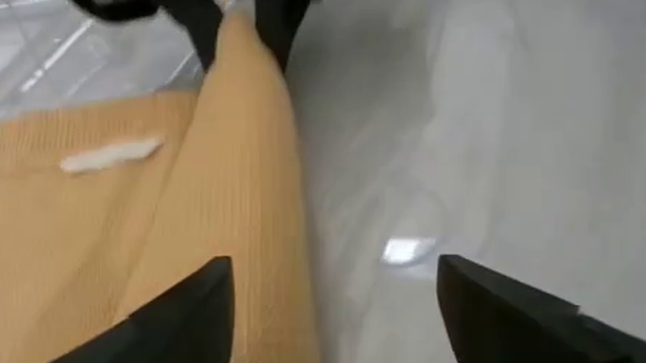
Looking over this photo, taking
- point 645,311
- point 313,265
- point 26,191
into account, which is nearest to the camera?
point 645,311

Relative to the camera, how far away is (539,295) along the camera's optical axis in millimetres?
83

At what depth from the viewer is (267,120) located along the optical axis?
0.605ft

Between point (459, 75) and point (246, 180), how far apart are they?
0.13m

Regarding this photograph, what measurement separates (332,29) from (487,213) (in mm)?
162

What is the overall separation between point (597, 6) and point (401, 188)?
15.1cm

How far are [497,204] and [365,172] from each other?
0.177 ft

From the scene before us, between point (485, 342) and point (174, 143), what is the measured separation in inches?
7.50

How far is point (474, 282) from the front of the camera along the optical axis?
0.290 feet

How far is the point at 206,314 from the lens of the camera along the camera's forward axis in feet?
0.26

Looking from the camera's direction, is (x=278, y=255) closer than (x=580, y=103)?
Yes

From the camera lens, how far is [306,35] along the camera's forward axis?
0.29 meters

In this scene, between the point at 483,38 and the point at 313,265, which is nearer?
the point at 313,265

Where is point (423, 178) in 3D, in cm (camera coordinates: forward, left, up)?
(19.4, -4.0, 0.1)

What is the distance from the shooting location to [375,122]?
22.3 cm

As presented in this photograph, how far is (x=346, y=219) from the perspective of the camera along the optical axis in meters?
0.19

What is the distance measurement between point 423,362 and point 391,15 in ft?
0.69

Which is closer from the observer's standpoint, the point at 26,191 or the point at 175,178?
the point at 175,178

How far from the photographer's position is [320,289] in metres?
0.17

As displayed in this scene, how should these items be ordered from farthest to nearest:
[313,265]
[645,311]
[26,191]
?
[26,191] > [313,265] > [645,311]

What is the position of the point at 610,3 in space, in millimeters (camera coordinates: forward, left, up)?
(248, -144, 89)

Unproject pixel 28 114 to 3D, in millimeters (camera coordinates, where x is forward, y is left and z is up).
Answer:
(280, 184, 42)

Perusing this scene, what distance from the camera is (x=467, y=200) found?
0.597 feet
